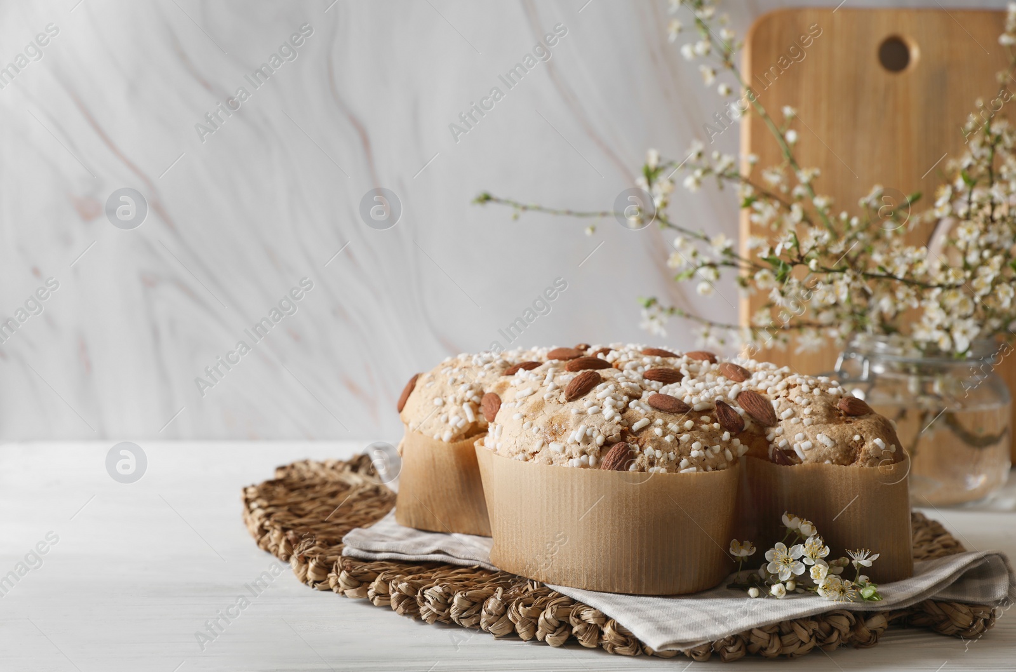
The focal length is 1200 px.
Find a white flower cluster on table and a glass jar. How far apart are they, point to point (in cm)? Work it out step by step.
White flower cluster on table: pixel (805, 561), depth ≈ 59.5 cm
Glass jar: pixel (938, 414), depth ≈ 80.1 cm
Offset across the image ≈ 15.2 cm
Depth offset = 80.1 − 59.5 = 20.6 cm
Distance = √(offset across the image² + depth offset²) = √(15.2² + 20.6²) = 25.6 cm
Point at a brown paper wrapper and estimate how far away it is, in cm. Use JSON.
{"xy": [609, 526], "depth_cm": 59.0}
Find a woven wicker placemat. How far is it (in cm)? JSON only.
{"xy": [528, 603], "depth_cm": 59.2}
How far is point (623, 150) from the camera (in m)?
0.968
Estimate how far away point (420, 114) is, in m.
0.962
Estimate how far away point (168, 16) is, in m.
0.953
